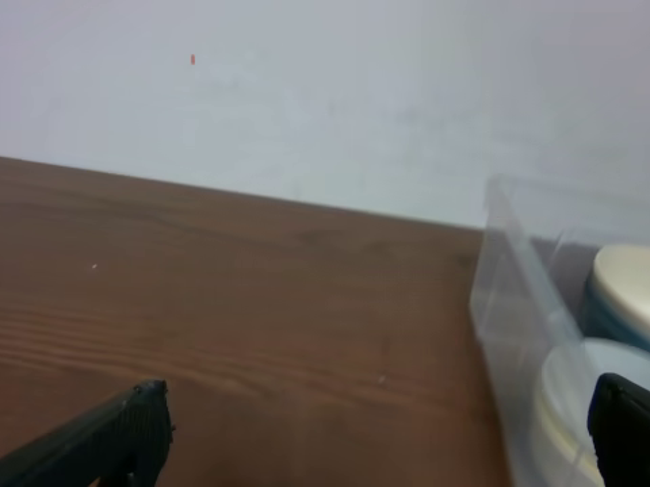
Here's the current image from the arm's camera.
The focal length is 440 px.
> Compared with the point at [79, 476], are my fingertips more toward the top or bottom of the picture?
top
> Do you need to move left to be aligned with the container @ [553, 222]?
no
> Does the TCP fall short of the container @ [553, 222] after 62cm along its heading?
no
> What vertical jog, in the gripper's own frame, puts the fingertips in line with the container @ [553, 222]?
9.9cm down
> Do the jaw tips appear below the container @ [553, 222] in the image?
yes
